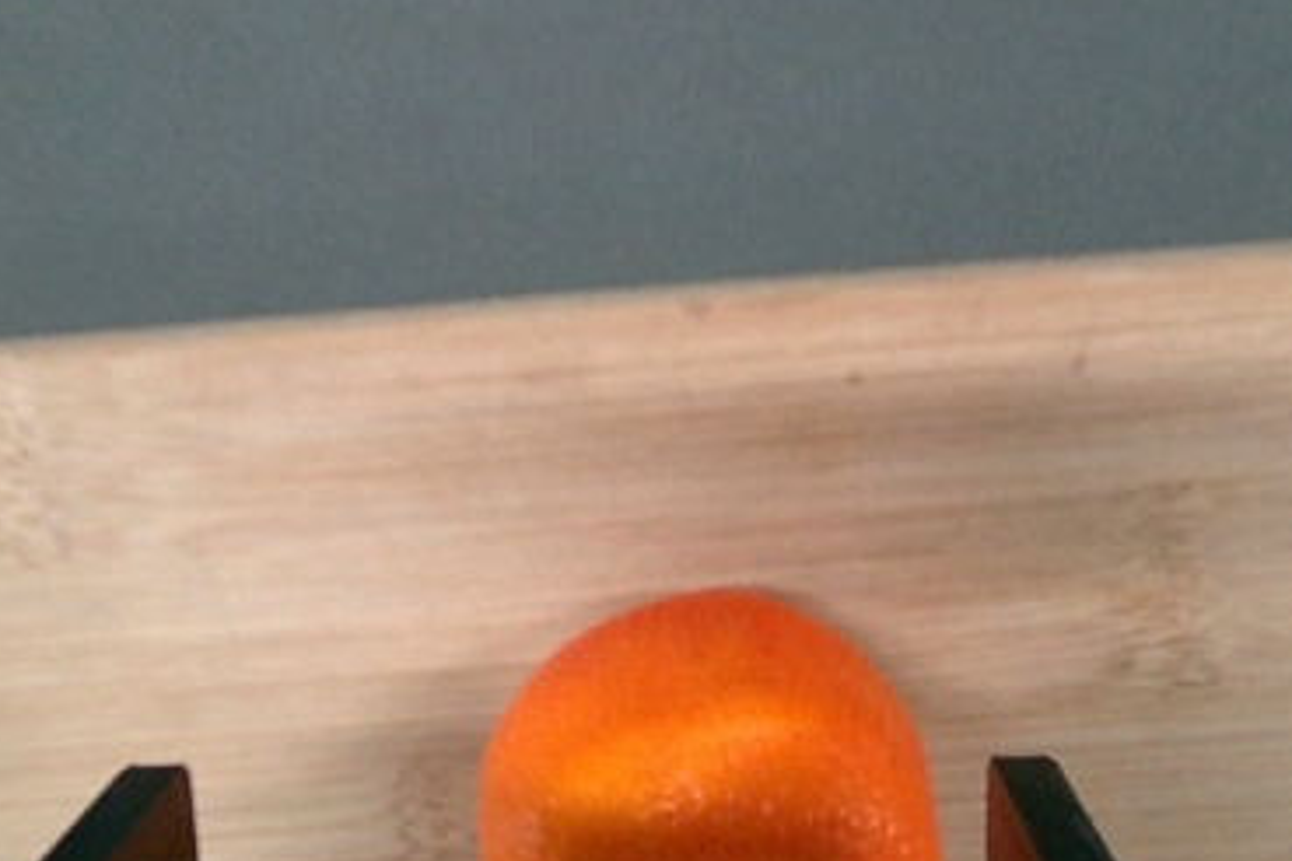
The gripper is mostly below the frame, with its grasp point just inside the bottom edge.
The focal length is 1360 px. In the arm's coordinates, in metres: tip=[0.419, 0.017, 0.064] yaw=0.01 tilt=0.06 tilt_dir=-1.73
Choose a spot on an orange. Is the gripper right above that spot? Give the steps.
Orange: pixel (709, 813)
Where the gripper would land: (603, 806)
Offset right in the picture ≈ 0.014 m
Offset up in the picture ≈ 0.000 m
Picture right, in the arm's axes = (cos(yaw), sin(yaw)) = (cos(0.01), sin(0.01)) = (1.000, 0.010)
Picture up, in the arm's axes = (-sin(yaw), cos(yaw)) = (-0.010, 1.000)
Move = offset right · picture right + offset up · picture up = 0.014 · (1.000, 0.010) + 0.000 · (-0.010, 1.000) = (0.014, 0.000) m
Target = tip + move = (0.419, 0.017) + (0.014, 0.000) = (0.433, 0.017) m
Distance to move = √(0.014² + 0.000²) = 0.014 m
Lined up (within 0.02 m)? 0.014 < 0.02, so yes
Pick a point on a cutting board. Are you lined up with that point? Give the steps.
Cutting board: pixel (1150, 516)
Where the gripper would land: (603, 806)
Offset right in the picture ≈ 0.085 m
Offset up in the picture ≈ 0.024 m
Picture right, in the arm's axes = (cos(yaw), sin(yaw)) = (cos(0.01), sin(0.01)) = (1.000, 0.010)
Picture up, in the arm's axes = (-sin(yaw), cos(yaw)) = (-0.010, 1.000)
Move = offset right · picture right + offset up · picture up = 0.085 · (1.000, 0.010) + 0.024 · (-0.010, 1.000) = (0.085, 0.025) m
Target = tip + move = (0.419, 0.017) + (0.085, 0.025) = (0.504, 0.042) m
Distance to move = √(0.085² + 0.025²) = 0.089 m
Lined up (within 0.02 m)? 0.089 ≥ 0.02, so no
